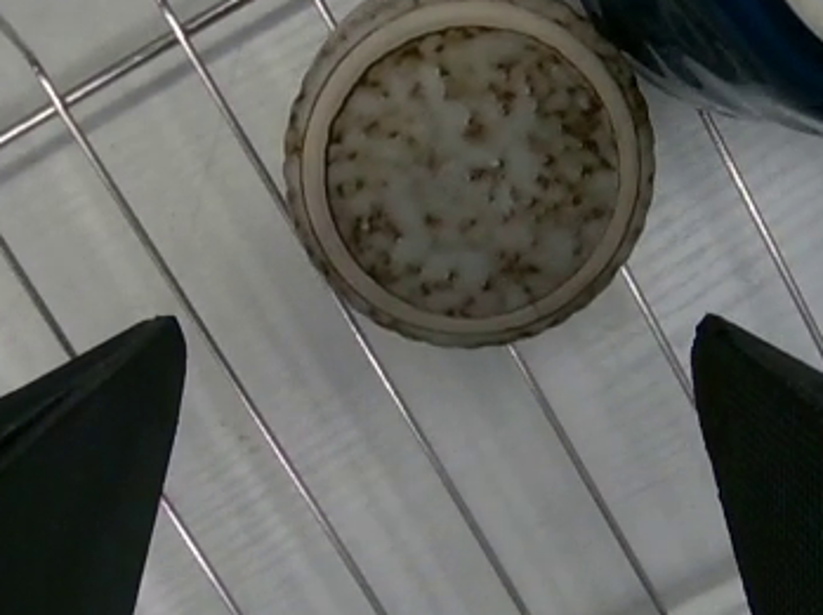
Centering the tool tip on the speckled beige cup near (472, 135) calls for a sideways translation of 0.3 inches to the right.
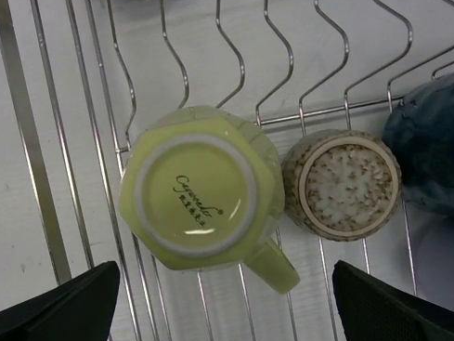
Centering the tool tip on the small speckled cup near (342, 174) calls for a sideways translation of 2.7 inches to the right.
